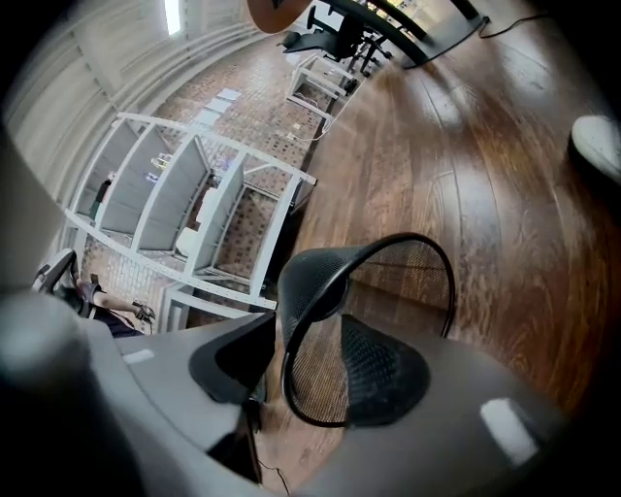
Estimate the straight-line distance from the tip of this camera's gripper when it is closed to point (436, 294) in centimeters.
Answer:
22.1

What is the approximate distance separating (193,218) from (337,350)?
157.8cm

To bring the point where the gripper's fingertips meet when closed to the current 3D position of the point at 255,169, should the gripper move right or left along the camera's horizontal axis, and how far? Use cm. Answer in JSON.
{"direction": "left", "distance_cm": 44.9}

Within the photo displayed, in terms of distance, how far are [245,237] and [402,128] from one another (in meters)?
1.422

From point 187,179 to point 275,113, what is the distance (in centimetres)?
141.4

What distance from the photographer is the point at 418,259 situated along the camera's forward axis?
23.3 centimetres

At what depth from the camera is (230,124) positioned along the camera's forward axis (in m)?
1.298

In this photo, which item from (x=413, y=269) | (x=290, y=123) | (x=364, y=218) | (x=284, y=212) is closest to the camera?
(x=413, y=269)

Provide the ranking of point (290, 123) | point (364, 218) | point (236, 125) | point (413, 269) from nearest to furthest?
point (413, 269) < point (364, 218) < point (236, 125) < point (290, 123)

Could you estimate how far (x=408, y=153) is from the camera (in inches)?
12.60

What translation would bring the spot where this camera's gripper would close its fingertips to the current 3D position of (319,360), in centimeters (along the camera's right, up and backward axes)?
(3.3, -28.5, -25.5)

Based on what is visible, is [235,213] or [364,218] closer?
[364,218]

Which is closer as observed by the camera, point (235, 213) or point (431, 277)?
point (431, 277)

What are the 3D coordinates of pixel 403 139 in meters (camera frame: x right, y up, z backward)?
(0.284, 0.325, -0.348)

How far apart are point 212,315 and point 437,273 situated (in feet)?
5.474

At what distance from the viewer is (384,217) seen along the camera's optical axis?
34.7cm

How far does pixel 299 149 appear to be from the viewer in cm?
161.2

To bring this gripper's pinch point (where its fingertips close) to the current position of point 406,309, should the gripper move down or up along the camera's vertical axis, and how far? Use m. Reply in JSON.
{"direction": "down", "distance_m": 0.061}

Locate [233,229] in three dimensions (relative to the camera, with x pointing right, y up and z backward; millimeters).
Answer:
(-758, 150, -1331)

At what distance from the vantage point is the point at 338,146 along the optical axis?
907 mm

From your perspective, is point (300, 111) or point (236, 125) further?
point (300, 111)

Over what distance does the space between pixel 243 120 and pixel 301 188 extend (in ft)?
3.768

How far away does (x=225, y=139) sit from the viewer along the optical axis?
800mm

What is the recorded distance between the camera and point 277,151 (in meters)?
1.517

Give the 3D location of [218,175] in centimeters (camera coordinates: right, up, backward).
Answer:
(-71.7, 54.4, -96.9)

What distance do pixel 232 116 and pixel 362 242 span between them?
2.081 meters

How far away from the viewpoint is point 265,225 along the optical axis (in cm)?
144.9
